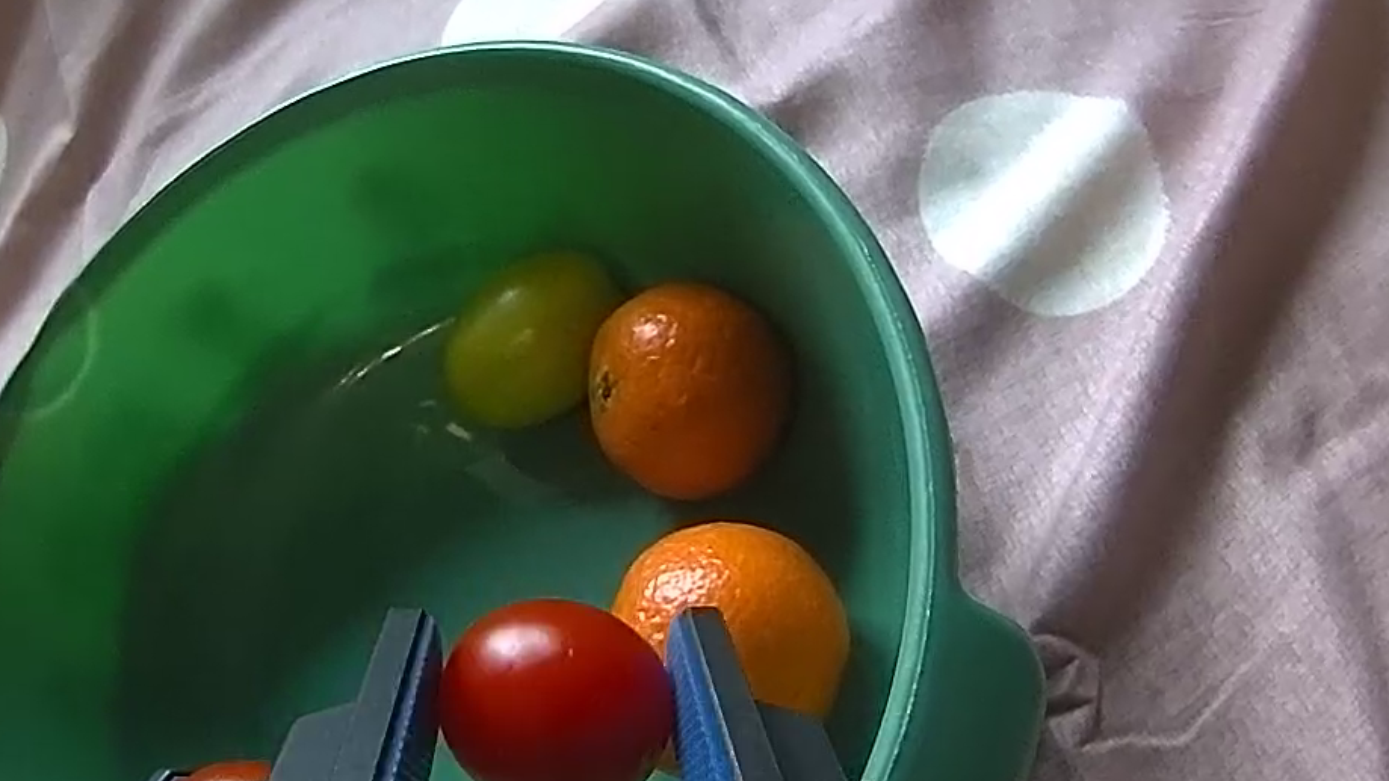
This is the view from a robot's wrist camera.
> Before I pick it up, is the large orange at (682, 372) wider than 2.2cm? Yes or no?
yes
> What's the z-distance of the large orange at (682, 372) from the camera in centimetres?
17.0cm
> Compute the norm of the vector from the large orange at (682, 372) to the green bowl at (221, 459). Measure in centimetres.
13.0cm
